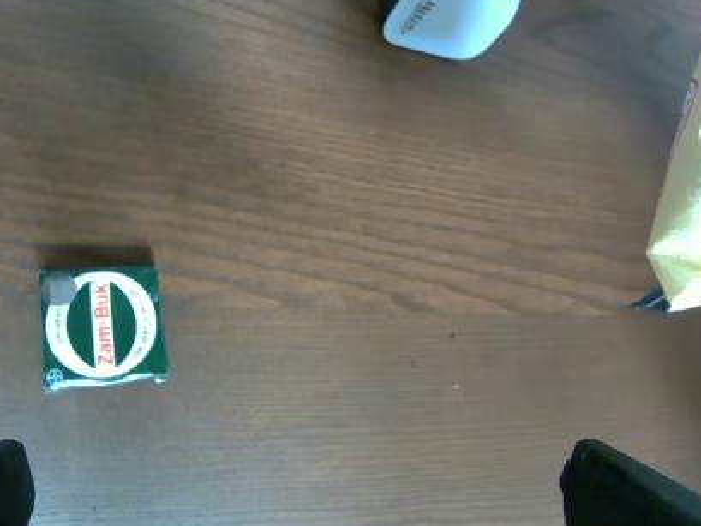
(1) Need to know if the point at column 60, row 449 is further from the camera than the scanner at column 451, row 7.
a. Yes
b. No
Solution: b.
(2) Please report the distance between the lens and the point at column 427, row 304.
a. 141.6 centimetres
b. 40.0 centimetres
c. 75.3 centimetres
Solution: b.
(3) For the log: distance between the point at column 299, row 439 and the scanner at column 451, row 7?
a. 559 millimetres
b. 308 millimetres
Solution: b.
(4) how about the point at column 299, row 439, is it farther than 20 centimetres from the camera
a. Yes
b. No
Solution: a.
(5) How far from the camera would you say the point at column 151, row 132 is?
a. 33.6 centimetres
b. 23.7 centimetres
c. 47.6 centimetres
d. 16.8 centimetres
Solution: a.
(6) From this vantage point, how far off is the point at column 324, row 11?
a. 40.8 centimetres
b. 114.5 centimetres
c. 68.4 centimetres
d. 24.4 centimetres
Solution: a.
